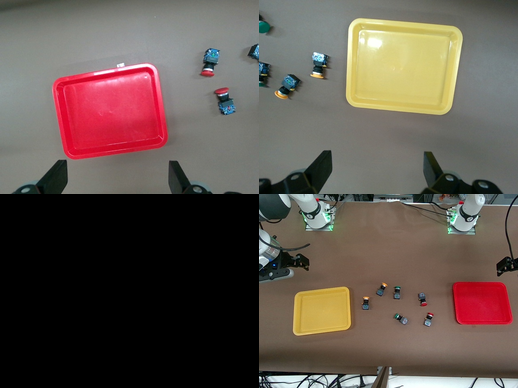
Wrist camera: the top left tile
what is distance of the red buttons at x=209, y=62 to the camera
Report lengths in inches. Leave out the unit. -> 20.2
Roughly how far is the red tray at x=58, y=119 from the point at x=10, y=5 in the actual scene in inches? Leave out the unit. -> 15.8
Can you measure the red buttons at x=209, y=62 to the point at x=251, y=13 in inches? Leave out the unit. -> 7.9
